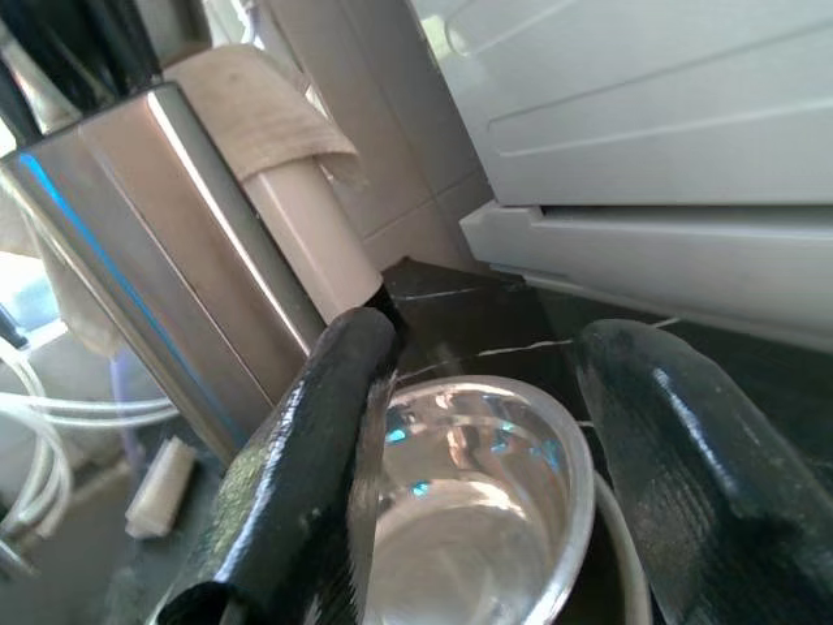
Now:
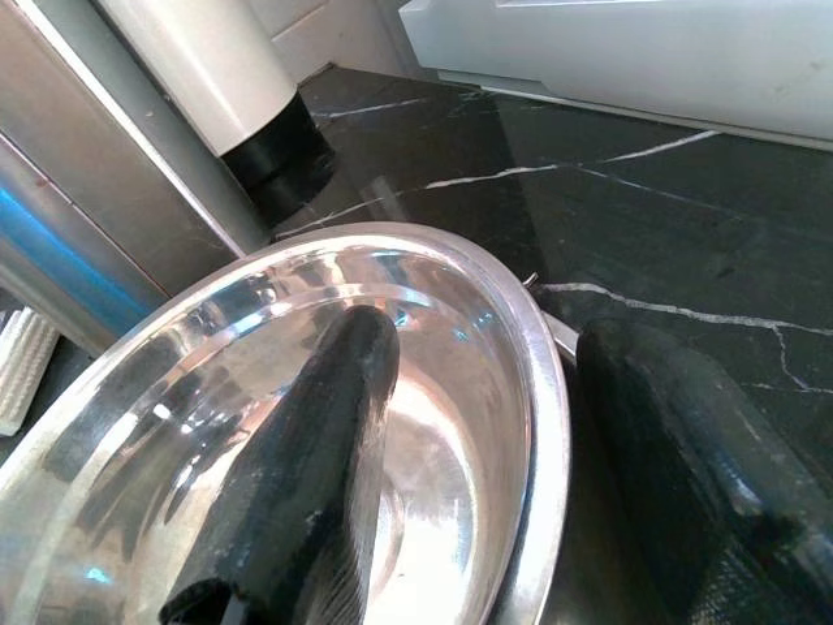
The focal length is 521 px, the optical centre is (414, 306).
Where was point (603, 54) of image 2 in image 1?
[604, 262]
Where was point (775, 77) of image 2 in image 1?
[715, 282]
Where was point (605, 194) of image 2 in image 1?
hidden
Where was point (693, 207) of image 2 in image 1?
hidden
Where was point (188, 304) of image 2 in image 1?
hidden
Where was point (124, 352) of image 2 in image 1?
hidden
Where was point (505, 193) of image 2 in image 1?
[535, 359]
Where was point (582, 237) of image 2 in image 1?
hidden
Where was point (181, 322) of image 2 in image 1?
hidden
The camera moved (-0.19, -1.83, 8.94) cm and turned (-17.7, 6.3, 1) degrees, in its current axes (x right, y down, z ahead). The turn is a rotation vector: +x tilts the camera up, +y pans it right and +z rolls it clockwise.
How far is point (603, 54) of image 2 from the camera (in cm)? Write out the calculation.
Same point in image 1: (604, 262)
Lens distortion: small
Without the rotation = (604, 262) rotated by (17.7, -6.3, -1) degrees = (551, 91)
Parallax in x = 551 - 603 = -52 px
Pixels from centre = 551 - 414 = 137 px
Depth = (focal length × move right - pixels from centre × move ahead) / parallax = (521 × (-0.19) - 137 × 8.94) / (-52) = (-98.99 - 1224.78) / (-52) = -1323.77 / (-52) = 25.5 cm
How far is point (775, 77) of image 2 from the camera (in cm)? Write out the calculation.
Same point in image 1: (715, 282)
Lens distortion: small
Without the rotation = (715, 282) rotated by (17.7, -6.3, -1) degrees = (657, 114)
Parallax in x = 657 - 775 = -118 px
Pixels from centre = 657 - 414 = 243 px
Depth = (focal length × move right - pixels from centre × move ahead) / parallax = (521 × (-0.19) - 243 × 8.94) / (-118) = (-98.99 - 2172.42) / (-118) = -2271.41 / (-118) = 19.2 cm
